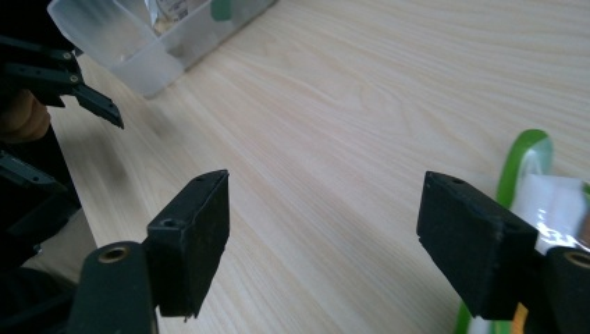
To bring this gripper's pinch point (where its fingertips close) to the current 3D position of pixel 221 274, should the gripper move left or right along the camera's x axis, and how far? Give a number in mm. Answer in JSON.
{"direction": "left", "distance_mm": 58}

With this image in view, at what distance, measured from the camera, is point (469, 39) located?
24.8 centimetres

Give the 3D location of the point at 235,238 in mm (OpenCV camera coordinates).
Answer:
(-42, 51, 216)

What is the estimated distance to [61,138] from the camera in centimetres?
36.5

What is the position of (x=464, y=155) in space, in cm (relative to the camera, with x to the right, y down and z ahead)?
(11.1, -0.8, 19.6)

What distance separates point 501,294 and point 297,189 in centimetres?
16.1

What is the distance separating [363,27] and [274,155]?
16.4 cm

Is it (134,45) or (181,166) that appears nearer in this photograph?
(181,166)

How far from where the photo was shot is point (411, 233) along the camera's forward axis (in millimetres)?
181

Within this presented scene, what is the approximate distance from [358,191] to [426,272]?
0.212ft

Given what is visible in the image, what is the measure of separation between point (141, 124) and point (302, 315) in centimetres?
26.6

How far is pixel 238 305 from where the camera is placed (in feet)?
0.621

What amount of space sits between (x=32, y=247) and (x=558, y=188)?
27.23 inches

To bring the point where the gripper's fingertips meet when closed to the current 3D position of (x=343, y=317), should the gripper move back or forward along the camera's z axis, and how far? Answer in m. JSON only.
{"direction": "forward", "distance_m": 0.055}

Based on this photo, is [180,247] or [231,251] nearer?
[180,247]

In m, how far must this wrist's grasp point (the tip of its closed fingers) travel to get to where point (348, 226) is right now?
0.092

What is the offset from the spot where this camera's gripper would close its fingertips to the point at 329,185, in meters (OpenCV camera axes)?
(0.016, 0.007, 0.103)

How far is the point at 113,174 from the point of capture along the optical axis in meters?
0.297

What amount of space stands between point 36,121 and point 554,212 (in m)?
0.386

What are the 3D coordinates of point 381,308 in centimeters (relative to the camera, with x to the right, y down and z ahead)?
(4.8, 7.7, 16.4)

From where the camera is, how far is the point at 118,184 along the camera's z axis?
11.29 inches

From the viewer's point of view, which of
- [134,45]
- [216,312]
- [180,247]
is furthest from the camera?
[134,45]

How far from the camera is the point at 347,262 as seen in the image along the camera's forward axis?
0.600ft

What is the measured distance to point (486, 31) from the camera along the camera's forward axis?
0.811 feet

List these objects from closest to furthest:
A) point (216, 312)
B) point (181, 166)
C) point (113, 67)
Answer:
point (216, 312)
point (181, 166)
point (113, 67)

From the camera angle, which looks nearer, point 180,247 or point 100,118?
point 180,247

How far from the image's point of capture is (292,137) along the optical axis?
9.88 inches
